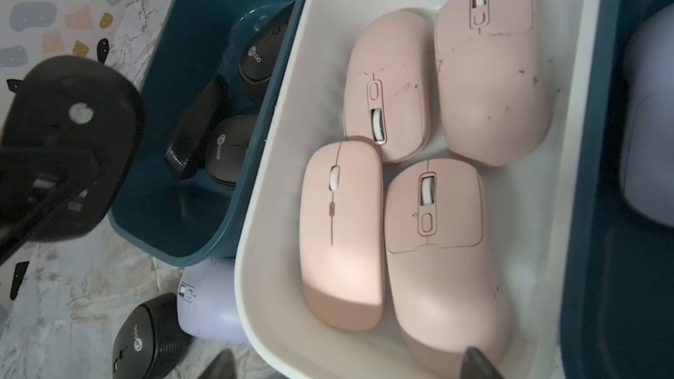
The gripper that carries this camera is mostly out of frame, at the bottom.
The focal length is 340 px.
- Should the TCP slide left or right to align with the dark teal plastic bin @ column 181, row 220?
A) left
B) right
- A)
- Should the TCP slide left or right to align with the black mouse @ column 229, row 140?
A) right
B) left
- B)
- Distance from the jaw tips to the black mouse @ column 229, row 140 along the approach axis?
A) 198 mm
B) 1379 mm
C) 379 mm
D) 722 mm
- A)
